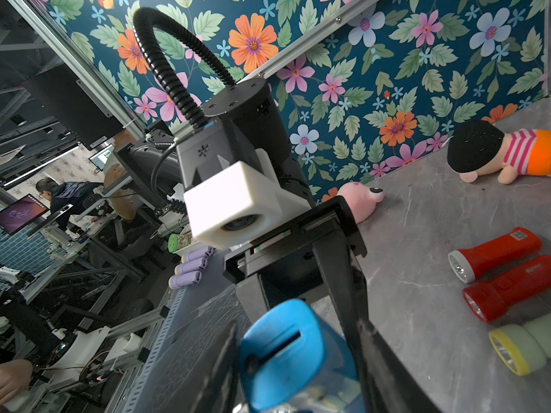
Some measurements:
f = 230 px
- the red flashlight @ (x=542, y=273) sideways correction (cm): 33 right
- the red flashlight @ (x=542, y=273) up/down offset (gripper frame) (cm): 13 down
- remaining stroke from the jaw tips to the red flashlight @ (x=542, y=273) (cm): 17
